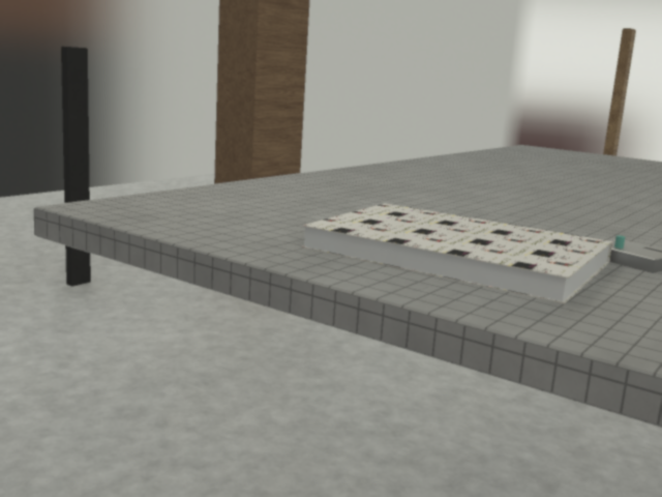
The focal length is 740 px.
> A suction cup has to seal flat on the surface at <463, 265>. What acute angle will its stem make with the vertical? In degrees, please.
90°
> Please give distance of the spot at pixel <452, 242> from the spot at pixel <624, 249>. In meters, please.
0.169 meters
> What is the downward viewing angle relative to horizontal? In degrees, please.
14°
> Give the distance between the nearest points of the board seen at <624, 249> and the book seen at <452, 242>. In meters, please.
0.004 meters
